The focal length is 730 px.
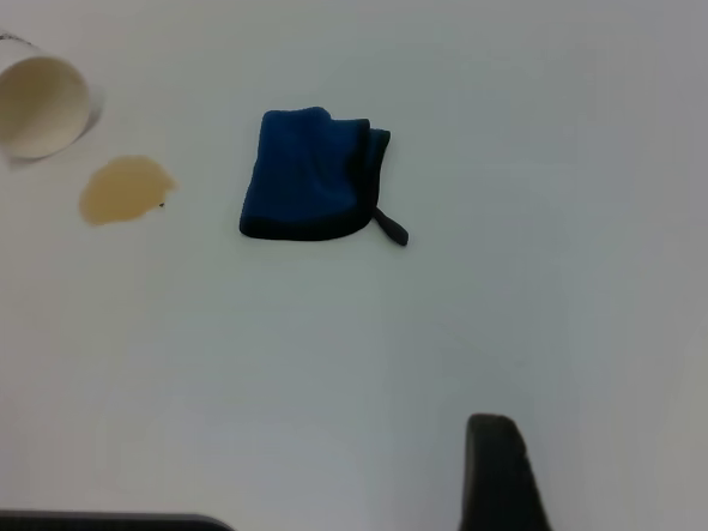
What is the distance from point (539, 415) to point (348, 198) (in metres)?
0.22

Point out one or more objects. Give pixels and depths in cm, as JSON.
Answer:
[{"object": "rag", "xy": [309, 175], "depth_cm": 58.8}]

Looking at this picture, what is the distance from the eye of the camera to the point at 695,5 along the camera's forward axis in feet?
2.26

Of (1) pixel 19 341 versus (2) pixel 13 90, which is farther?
(2) pixel 13 90

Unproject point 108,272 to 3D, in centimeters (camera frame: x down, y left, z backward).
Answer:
(0.6, 18.8, -55.8)

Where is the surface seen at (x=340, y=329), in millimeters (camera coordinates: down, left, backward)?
(46, 10, -525)

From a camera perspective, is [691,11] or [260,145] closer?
[260,145]

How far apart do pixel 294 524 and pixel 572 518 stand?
0.17 meters

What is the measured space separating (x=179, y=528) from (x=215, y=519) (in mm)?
22

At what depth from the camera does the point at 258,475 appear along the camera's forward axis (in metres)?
0.47

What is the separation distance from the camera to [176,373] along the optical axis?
512 mm

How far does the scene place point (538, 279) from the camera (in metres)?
0.54

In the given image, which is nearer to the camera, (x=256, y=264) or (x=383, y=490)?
(x=383, y=490)

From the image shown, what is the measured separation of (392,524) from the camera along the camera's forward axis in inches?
17.82

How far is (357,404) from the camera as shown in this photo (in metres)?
0.49

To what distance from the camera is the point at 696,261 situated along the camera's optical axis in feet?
1.78

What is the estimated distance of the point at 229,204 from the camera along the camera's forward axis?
0.59 m

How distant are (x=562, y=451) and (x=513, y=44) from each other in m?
0.38
